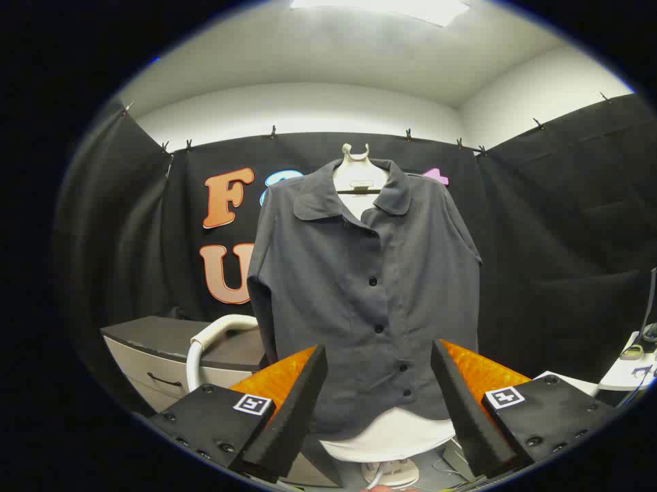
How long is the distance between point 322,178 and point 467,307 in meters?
0.407

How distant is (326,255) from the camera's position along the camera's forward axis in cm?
39.7

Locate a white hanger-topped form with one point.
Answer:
[357,174]

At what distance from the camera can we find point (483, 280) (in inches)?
39.76

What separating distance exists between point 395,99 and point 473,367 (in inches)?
92.79

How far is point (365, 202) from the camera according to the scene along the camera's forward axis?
1.399 ft

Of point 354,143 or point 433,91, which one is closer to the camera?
point 354,143

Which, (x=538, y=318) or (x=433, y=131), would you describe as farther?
(x=433, y=131)

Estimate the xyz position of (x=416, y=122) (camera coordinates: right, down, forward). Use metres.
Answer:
(0.697, -1.272, 1.584)

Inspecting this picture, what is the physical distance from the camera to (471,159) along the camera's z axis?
1.171m

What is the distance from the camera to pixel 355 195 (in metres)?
0.441

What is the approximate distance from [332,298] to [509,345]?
49.09 inches

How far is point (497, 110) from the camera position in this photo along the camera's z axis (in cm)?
128.9

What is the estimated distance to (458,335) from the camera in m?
0.344

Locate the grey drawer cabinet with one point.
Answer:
[159,354]

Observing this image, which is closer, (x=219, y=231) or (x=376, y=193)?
(x=376, y=193)

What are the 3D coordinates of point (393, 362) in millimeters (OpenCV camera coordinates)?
(105, 236, 332)

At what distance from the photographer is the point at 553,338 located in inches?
24.00

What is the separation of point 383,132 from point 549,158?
3.439 ft
